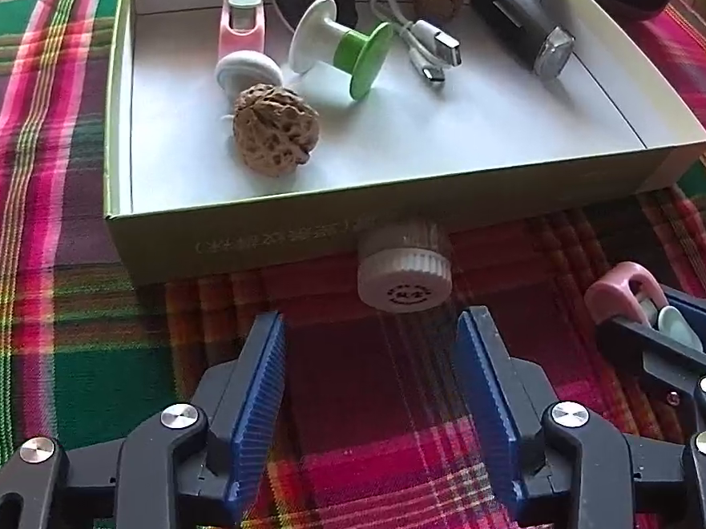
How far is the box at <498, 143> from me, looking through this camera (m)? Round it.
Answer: 0.20 meters.
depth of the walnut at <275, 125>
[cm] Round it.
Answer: 15 centimeters.
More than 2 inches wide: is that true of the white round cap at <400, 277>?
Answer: No.
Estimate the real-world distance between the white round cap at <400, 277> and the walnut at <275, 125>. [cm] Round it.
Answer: 6 centimeters.
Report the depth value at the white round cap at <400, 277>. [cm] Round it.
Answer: 13 centimeters.
